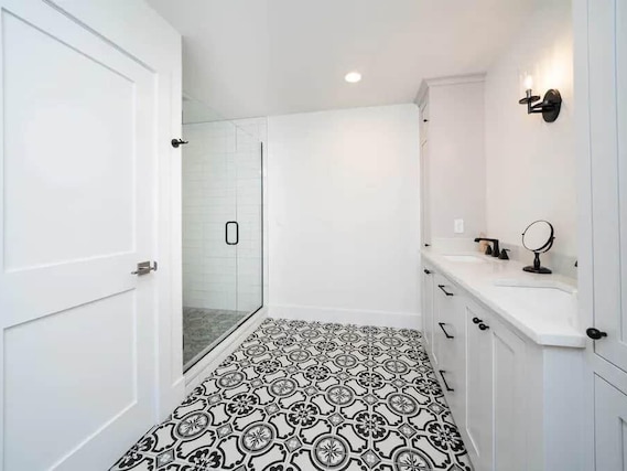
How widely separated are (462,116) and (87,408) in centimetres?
319

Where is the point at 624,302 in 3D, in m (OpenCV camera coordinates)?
(0.71, 0.15, 0.57)

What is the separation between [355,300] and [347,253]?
561mm

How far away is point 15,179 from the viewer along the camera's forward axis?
100 cm

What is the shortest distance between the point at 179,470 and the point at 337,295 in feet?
6.86

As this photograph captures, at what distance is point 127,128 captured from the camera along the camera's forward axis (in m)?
1.42

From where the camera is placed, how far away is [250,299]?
3177 millimetres

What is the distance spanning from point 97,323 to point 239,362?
1222mm

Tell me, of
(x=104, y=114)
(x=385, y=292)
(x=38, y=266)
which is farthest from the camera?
(x=385, y=292)

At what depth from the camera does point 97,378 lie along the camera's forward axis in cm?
128

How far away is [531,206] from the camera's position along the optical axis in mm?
1644

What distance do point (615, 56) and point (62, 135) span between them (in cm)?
185

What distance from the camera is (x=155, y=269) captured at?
1.58m

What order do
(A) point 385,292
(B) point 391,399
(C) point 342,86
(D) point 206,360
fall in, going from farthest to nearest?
(A) point 385,292, (C) point 342,86, (D) point 206,360, (B) point 391,399

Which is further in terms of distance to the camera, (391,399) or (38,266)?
(391,399)

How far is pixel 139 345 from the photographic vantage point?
4.87 feet

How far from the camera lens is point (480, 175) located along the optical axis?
228cm

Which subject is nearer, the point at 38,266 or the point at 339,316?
the point at 38,266

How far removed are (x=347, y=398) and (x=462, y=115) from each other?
2.49m

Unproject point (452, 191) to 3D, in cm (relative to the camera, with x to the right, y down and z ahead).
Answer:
(127, -40, 233)

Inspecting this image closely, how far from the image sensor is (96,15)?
124 cm

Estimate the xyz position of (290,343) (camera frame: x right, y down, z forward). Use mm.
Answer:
(-215, 1054, 2566)

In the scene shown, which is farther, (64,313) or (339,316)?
(339,316)
